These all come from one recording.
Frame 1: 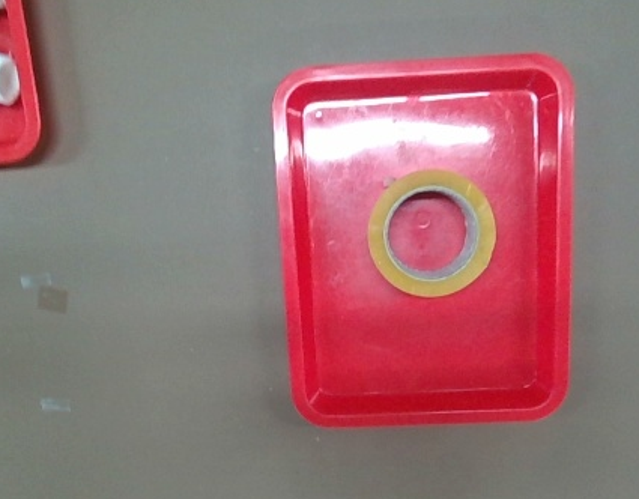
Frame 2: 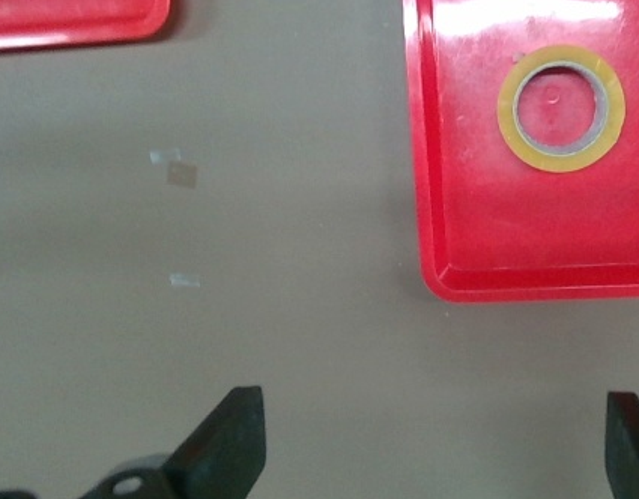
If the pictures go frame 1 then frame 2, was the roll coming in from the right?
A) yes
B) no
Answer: B
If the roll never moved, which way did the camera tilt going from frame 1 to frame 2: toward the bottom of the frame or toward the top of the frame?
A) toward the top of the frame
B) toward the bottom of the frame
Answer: B
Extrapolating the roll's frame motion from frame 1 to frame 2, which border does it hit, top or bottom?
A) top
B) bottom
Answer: A
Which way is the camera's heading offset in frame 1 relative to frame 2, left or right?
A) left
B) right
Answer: B
